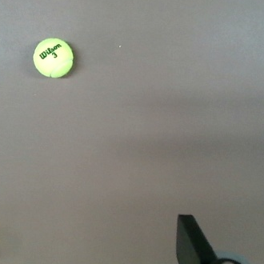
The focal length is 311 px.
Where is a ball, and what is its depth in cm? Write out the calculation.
Position in the image: (54, 58)
Endpoints: (33, 57), (74, 57)
Size in pixels = 74 − 33 = 41 px
Real size ≈ 7.1 cm
Distance = focal length × real size ÷ size in pixels = 311 × 7.1 ÷ 41 = 53.9 cm
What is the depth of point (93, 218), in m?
0.637
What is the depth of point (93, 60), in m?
0.585
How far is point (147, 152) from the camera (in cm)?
61.8
